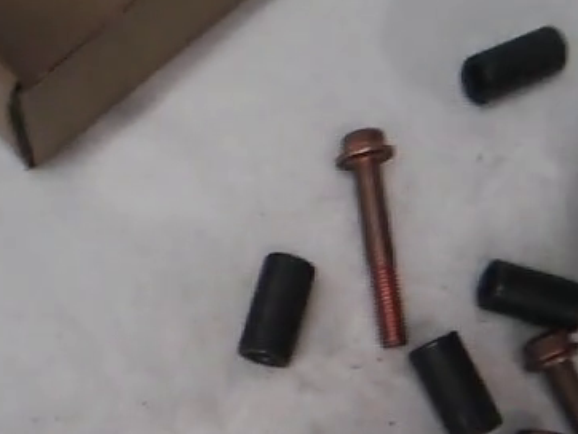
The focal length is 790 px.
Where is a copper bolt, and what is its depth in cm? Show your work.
Pixel: (366, 150)
Endpoints: (363, 130), (377, 321)
Size in pixels = √((377 − 363)² + (321 − 130)²) = 192 px
Real size ≈ 6.5 cm
Distance from the camera = focal length × real size ÷ size in pixels = 790 × 6.5 ÷ 192 = 26.7 cm
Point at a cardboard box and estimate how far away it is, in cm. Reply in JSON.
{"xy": [40, 47], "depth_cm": 26.9}
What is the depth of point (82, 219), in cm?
25.9
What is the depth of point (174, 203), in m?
0.266
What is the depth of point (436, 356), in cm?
25.2
